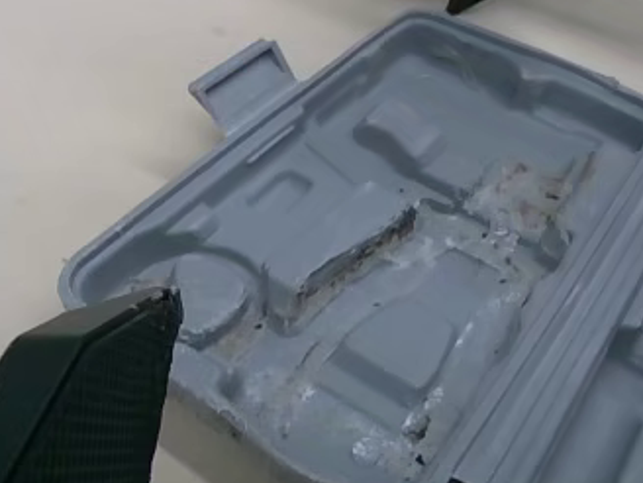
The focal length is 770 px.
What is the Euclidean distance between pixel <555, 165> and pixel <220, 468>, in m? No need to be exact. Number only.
0.16
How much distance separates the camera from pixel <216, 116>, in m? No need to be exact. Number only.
0.26
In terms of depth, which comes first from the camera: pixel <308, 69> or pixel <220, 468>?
pixel <220, 468>
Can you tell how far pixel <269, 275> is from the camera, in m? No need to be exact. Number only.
0.23
